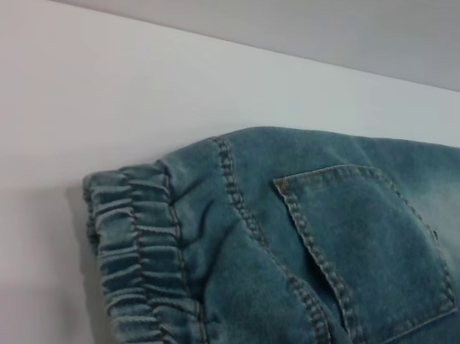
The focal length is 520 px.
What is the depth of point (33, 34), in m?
0.313
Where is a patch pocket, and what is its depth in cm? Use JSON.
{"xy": [371, 244], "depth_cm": 34.1}
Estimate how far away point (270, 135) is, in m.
0.348
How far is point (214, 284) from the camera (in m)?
0.259
